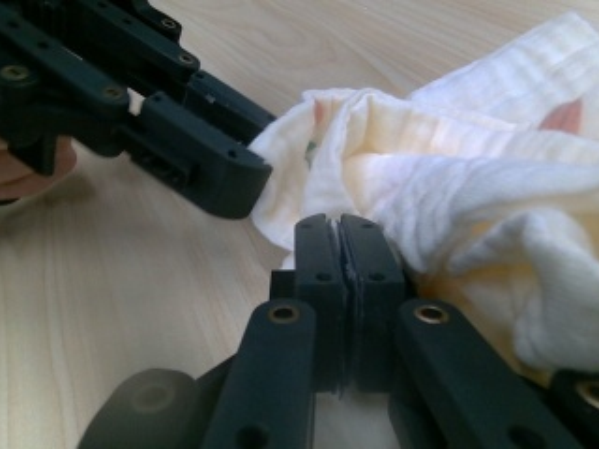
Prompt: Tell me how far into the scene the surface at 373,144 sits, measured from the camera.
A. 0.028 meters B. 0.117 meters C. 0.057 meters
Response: B.

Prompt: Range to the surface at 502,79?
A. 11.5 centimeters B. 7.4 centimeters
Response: A.

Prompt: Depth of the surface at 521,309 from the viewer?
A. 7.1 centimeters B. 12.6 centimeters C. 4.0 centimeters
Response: A.

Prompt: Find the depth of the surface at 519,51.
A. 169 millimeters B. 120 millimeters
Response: B.

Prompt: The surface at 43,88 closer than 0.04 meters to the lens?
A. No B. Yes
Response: A.

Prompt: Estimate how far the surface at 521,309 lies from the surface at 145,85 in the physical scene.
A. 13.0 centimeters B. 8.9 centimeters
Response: A.

